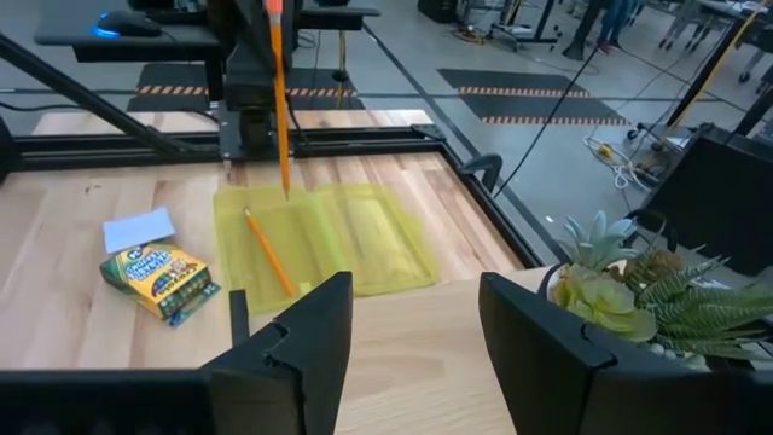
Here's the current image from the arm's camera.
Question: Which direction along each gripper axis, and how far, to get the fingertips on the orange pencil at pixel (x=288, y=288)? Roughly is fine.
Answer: left by 0.13 metres / down by 0.20 metres / forward by 0.34 metres

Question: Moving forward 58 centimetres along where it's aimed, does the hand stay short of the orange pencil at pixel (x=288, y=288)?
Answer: no

